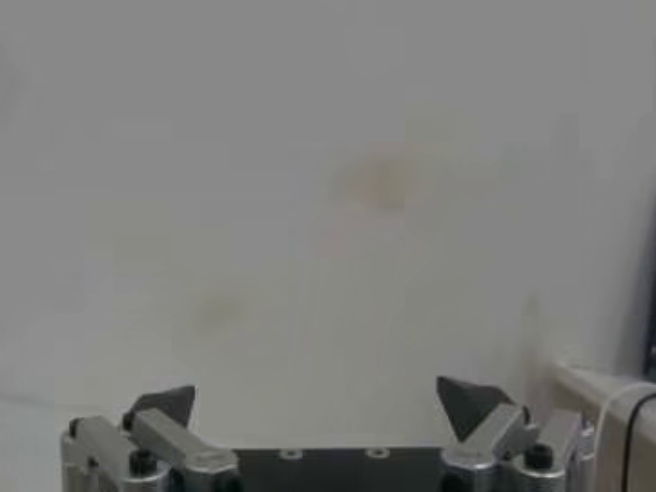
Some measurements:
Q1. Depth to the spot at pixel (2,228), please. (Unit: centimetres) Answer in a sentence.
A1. Relative to the camera, the spot at pixel (2,228) sits at a depth of 64.3 cm.

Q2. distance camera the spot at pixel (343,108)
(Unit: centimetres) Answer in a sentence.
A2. The distance between the lens and the spot at pixel (343,108) is 68.3 cm.

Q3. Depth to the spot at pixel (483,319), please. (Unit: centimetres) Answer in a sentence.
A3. The camera sees the spot at pixel (483,319) at a depth of 71.9 cm.

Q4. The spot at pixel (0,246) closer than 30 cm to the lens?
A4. no

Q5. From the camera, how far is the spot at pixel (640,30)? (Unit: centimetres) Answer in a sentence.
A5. The spot at pixel (640,30) appears at a camera distance of 73.1 cm.

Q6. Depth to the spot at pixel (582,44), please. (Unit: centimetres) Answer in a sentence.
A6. By my estimate, the spot at pixel (582,44) is 72.0 cm from the camera.

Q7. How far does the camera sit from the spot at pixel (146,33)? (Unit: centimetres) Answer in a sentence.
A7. The range from the camera to the spot at pixel (146,33) is 65.6 cm.

